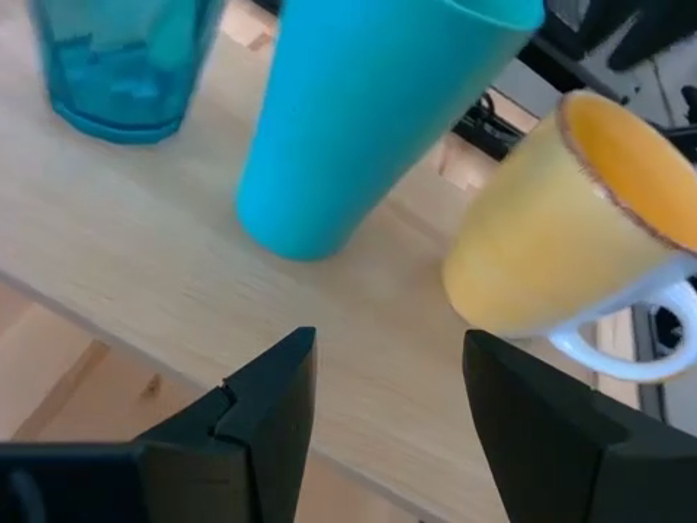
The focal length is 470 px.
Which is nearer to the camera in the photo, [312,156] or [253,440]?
[253,440]

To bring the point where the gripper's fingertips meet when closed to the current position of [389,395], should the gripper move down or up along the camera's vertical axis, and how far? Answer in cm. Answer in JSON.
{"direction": "down", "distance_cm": 3.9}

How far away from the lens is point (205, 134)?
24.1 cm

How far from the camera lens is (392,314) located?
0.756 ft

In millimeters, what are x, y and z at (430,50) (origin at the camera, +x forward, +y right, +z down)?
(133, 23, -60)

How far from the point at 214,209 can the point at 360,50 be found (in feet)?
0.363

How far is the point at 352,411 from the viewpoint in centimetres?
19.3

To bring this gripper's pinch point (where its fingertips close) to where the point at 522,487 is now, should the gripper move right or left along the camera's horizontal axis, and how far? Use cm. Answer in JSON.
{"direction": "right", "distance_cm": 1.9}

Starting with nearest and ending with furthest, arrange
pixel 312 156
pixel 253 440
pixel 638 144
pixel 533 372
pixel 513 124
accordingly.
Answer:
pixel 253 440 → pixel 533 372 → pixel 312 156 → pixel 638 144 → pixel 513 124

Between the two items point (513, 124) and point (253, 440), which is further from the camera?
point (513, 124)

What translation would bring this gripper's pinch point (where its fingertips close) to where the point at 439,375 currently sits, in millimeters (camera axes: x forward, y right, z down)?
(114, 33, 34)

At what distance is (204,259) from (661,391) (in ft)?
1.770

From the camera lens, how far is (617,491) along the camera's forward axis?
55 mm

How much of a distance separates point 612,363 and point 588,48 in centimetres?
14.7

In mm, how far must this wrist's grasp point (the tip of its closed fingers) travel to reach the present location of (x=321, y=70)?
91

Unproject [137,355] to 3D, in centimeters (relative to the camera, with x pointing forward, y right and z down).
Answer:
(17.2, -7.8, 3.4)

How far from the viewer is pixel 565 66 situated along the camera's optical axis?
817 mm

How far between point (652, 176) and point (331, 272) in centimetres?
14.9

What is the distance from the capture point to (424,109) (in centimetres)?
15.2

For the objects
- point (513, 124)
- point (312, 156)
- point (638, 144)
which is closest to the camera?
point (312, 156)

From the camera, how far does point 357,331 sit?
0.216 meters

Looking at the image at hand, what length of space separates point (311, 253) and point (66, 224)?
10.1 centimetres

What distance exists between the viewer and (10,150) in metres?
0.190

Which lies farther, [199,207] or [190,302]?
[199,207]

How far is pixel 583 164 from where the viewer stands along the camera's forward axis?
0.544 feet

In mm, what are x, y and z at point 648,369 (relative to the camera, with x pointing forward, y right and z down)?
(197, 127, 46)

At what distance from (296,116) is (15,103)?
13.2 cm
